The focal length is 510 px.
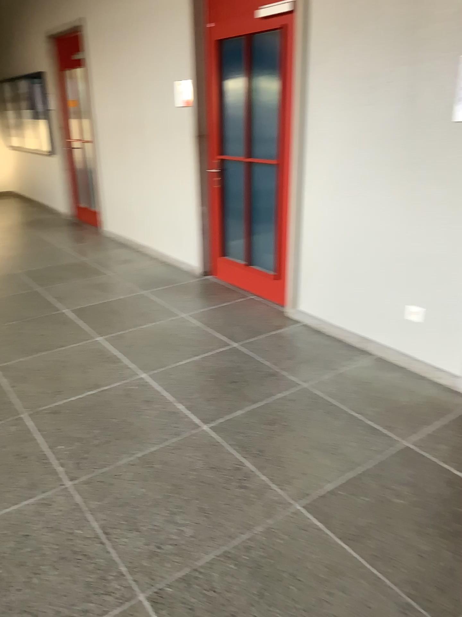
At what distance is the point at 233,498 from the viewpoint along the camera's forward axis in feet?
6.84

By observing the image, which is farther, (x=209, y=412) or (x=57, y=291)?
(x=57, y=291)

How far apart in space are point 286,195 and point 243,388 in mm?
1593

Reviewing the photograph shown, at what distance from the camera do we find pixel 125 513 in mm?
2020

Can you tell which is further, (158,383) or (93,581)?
(158,383)

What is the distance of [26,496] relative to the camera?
2123 millimetres

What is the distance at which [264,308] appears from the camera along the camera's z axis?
4.09m

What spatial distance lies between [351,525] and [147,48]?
14.7 feet

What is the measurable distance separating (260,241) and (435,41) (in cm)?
198

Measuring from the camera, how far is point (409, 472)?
2225 millimetres

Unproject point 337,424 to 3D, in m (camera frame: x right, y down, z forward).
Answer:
(0.53, 0.59, 2.57)

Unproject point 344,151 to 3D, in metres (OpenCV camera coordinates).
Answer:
(0.70, -0.97, 3.22)

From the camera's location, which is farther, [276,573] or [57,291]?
[57,291]

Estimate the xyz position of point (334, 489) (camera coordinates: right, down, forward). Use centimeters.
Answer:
(42, 76, 213)

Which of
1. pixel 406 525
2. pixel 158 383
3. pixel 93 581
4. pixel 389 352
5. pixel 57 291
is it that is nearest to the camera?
pixel 93 581

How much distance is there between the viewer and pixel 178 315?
3965 millimetres

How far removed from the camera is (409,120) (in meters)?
2.80

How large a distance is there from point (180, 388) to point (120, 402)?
1.13ft

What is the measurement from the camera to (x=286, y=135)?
3648 mm

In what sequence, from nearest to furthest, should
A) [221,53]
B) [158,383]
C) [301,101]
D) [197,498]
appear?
[197,498], [158,383], [301,101], [221,53]

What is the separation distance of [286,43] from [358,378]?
226 cm

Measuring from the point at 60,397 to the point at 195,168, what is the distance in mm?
2629

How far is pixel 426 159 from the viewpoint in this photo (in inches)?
109
